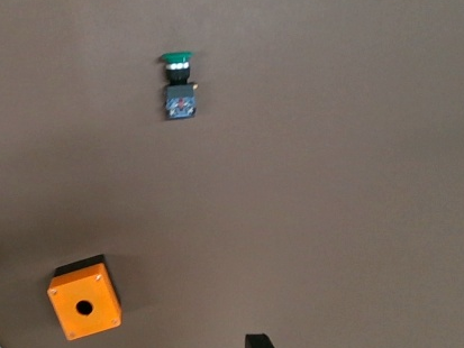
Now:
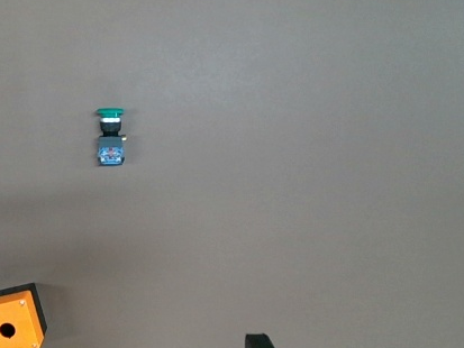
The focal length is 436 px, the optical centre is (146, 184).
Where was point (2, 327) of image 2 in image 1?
[79, 305]
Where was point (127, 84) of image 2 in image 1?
[193, 23]
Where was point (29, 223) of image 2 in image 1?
[93, 191]
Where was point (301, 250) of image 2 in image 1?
[394, 196]
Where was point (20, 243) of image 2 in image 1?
[85, 212]
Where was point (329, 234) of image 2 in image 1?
[425, 175]
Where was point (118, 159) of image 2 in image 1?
[190, 111]
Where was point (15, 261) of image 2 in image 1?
[81, 232]
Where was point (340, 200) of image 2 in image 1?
[439, 136]
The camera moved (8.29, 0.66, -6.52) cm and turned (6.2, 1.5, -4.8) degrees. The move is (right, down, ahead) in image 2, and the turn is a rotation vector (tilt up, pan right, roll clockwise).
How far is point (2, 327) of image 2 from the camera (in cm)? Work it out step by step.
Match in image 1: (79, 305)
Lens distortion: small
Without the rotation = (79, 305) rotated by (-6.2, -1.5, 4.8) degrees = (52, 351)
Parallax in x = 52 − 2 = 50 px
Pixels from centre = 52 − 146 = -94 px
Depth = (focal length × move right − pixels from centre × move ahead) / parallax = (436 × 8.29 − (-94) × (-6.52)) / 50 = (3614.44 − 612.88) / 50 = 3001.56 / 50 = 60.0 cm
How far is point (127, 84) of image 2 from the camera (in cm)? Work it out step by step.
Match in image 1: (193, 23)
Lens distortion: small
Without the rotation = (193, 23) rotated by (-6.2, -1.5, 4.8) degrees = (191, 79)
Parallax in x = 191 − 127 = 64 px
Pixels from centre = 191 − 146 = 45 px
Depth = (focal length × move right − pixels from centre × move ahead) / parallax = (436 × 8.29 − 45 × (-6.52)) / 64 = (3614.44 − (-293.4)) / 64 = 3907.84 / 64 = 61.1 cm
